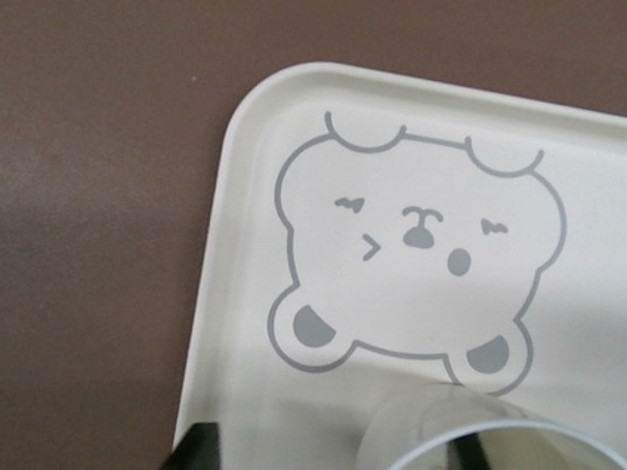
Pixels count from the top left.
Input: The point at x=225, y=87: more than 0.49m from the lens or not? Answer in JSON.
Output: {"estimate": false}
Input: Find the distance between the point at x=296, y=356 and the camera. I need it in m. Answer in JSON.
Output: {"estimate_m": 0.198}
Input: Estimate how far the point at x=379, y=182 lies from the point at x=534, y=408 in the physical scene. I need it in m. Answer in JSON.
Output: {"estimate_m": 0.097}
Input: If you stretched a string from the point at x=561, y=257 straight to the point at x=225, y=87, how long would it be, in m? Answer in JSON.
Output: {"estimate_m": 0.133}
